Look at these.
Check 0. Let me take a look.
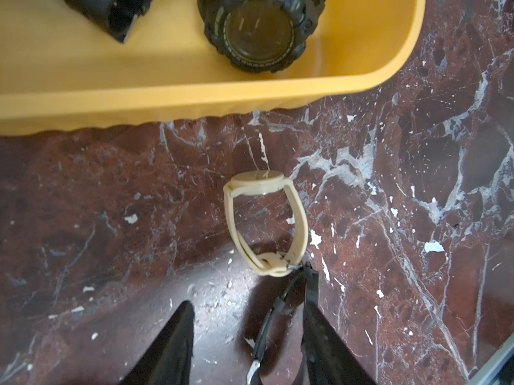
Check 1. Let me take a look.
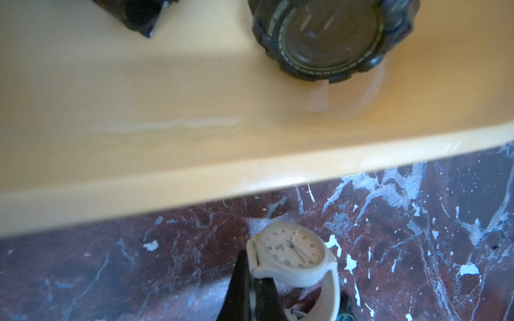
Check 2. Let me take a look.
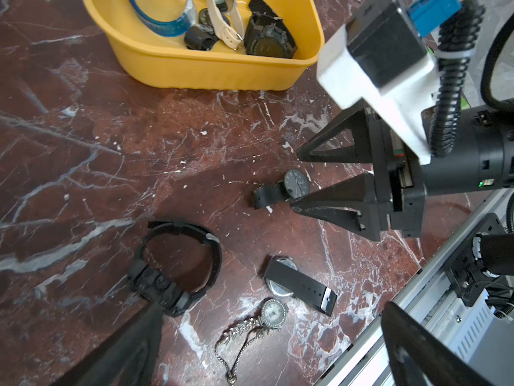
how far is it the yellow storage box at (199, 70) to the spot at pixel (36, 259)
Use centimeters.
21.1
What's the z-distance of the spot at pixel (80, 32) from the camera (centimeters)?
24.4
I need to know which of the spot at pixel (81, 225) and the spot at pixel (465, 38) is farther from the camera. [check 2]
spot at pixel (81, 225)
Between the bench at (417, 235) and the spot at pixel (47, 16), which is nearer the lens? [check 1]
spot at pixel (47, 16)
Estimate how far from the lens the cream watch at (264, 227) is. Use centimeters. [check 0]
15.3
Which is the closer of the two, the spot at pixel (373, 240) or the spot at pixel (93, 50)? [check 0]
spot at pixel (93, 50)
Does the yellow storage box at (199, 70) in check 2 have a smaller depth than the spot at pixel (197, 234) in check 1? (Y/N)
N
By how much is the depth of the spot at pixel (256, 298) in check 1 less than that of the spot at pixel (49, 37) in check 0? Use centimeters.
4.1
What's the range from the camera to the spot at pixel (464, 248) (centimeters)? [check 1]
15.7
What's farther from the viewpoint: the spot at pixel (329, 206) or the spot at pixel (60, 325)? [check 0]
spot at pixel (329, 206)
